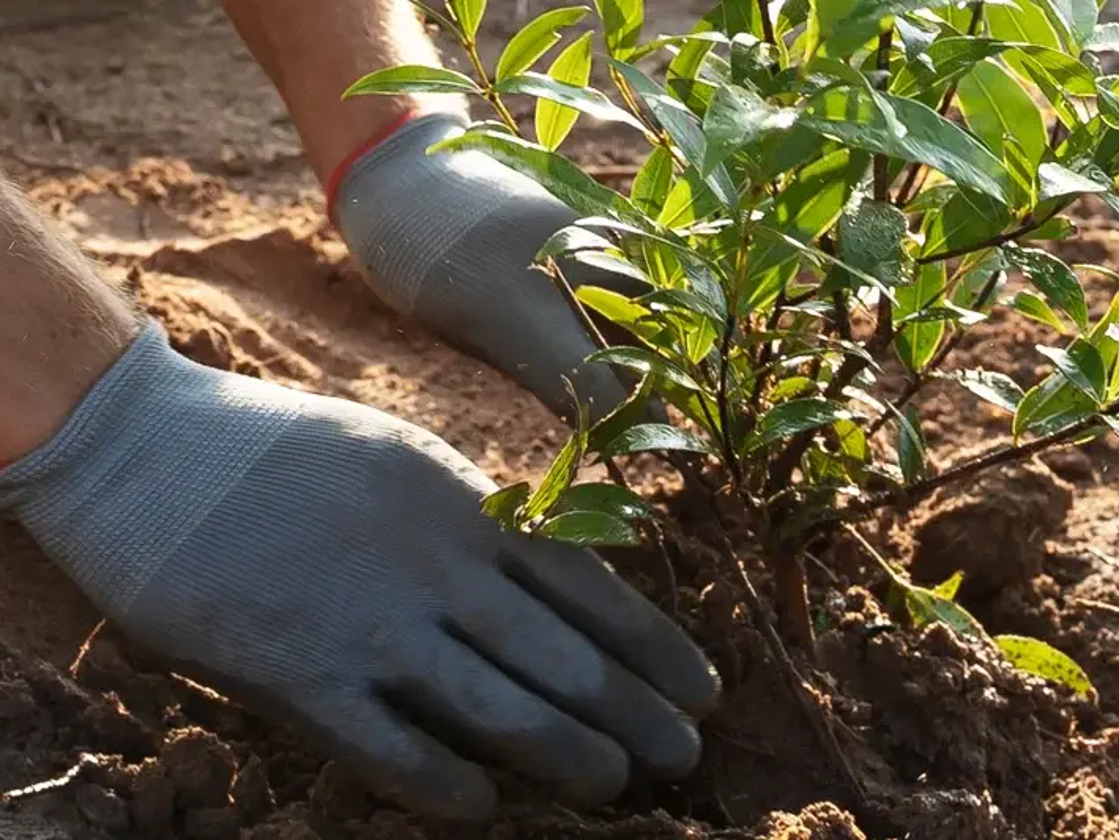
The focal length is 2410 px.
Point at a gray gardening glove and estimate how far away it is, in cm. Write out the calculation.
Location: (356, 587)
Opposite edges: (55, 440), (695, 754)
Size in pixels = √((695 − 55)² + (754 − 440)²) = 713 px
Actual size ≈ 22.1 cm
Depth = focal length × actual size ÷ size in pixels = 2410 × 22.1 ÷ 713 = 74.7 cm
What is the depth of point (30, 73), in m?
1.210
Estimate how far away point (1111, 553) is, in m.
0.867
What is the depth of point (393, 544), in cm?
74.7
